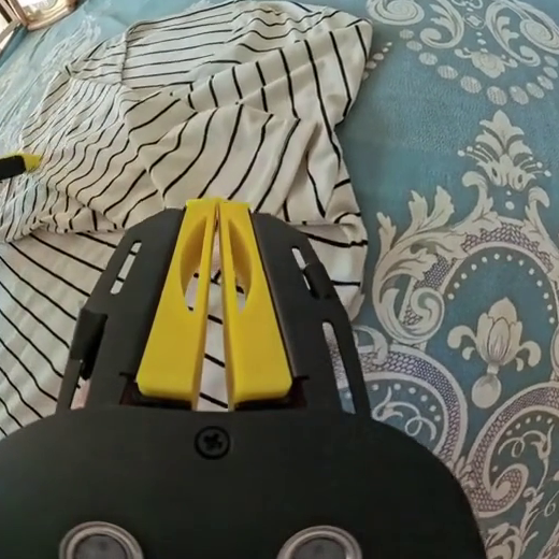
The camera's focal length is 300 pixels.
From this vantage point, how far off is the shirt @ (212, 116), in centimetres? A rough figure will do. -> 26 cm.
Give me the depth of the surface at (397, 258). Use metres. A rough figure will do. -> 0.21 m.
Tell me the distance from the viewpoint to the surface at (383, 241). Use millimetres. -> 213 mm.
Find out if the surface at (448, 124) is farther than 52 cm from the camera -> No.
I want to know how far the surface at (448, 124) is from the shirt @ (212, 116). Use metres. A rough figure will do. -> 0.22 m.
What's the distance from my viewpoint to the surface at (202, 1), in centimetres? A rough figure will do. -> 36 cm.
